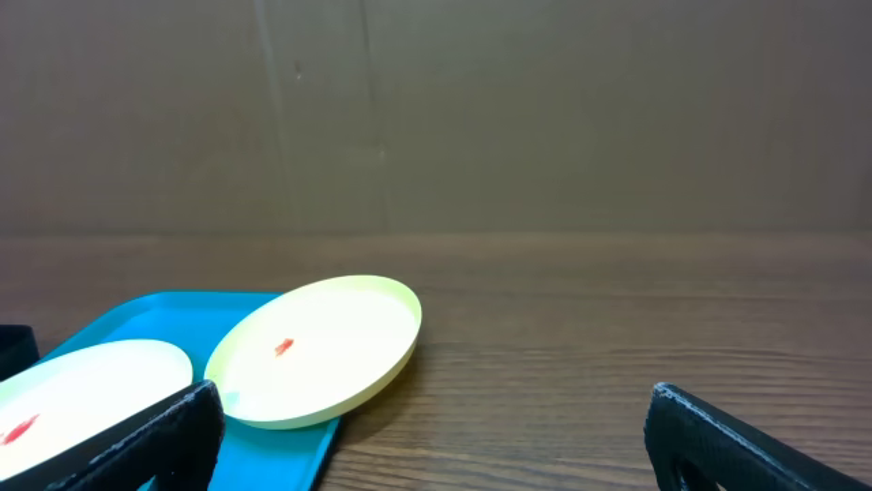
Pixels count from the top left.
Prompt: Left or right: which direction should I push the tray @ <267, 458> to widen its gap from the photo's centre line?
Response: left

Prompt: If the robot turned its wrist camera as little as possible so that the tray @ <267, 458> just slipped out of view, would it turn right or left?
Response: right

